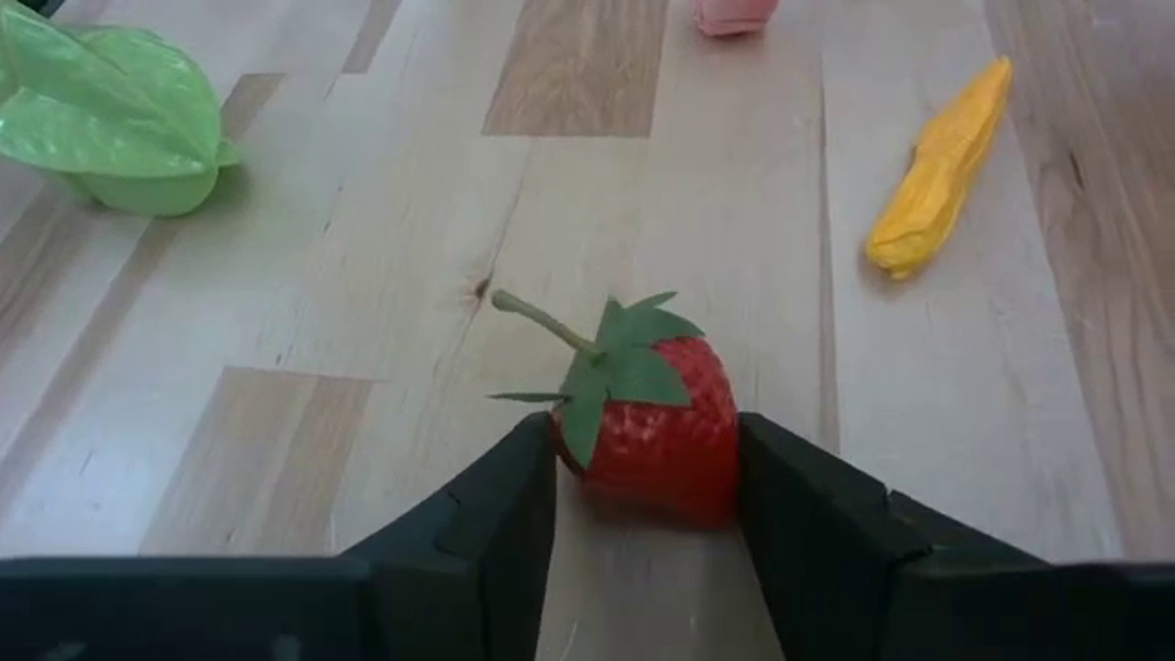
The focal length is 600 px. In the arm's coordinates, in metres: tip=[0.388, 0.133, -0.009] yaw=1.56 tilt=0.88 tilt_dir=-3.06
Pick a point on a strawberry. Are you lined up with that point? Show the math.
Strawberry: pixel (643, 415)
Where the gripper would land if it went straight down: (645, 438)
Gap right in the image ≈ 0.000 m
Gap up in the image ≈ -0.003 m
Image right, in the arm's axes = (cos(yaw), sin(yaw)) = (cos(1.56), sin(1.56)) = (0.011, 1.000)
Image up, in the arm's axes = (-sin(yaw), cos(yaw)) = (-1.000, 0.011)
Move = gap right × image right + gap up × image up = 0.000 × (0.011, 1.000) + (-0.003) × (-1.000, 0.011) = (0.003, 0.000) m
Target = tip + move = (0.388, 0.133) + (0.003, 0.000) = (0.391, 0.133) m
Length of the move = √(0.003² + 0.000²) = 0.003 m
Lined up (within 0.02 m)? 0.003 < 0.02, so yes
